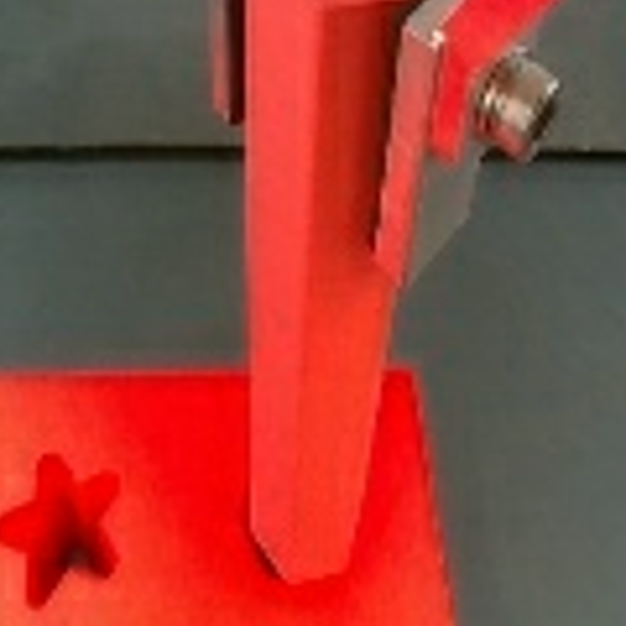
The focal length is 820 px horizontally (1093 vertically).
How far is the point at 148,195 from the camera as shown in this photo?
37.5 cm

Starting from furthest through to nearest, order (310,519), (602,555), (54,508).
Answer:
1. (602,555)
2. (54,508)
3. (310,519)

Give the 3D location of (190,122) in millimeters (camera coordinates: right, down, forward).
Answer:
(-58, -67, 383)

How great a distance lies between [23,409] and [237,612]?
0.282 ft

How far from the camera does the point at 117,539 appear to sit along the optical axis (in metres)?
0.240

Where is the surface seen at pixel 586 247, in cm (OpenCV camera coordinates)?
(12.6, -2.3, 38.2)

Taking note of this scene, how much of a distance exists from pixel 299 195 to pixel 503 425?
0.219 m

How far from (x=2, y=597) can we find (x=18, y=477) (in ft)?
0.096

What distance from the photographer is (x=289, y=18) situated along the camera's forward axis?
11.8 cm

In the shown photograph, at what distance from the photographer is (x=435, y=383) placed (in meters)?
0.338

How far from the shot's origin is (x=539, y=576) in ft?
0.986

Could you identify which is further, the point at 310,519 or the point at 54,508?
the point at 54,508

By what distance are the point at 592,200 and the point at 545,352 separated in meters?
0.079

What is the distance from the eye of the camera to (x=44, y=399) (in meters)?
0.260

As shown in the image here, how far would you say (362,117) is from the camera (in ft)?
0.406

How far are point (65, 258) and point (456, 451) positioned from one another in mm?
177

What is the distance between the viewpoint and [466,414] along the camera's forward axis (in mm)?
332

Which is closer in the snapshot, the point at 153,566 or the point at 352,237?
the point at 352,237

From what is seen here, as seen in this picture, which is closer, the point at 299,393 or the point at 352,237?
the point at 352,237

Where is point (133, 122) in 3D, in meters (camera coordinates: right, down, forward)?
(-0.084, -0.067, 0.380)

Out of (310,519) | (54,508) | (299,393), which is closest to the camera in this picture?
(299,393)

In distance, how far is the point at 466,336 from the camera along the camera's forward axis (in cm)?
35.1

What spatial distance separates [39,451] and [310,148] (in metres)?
0.161
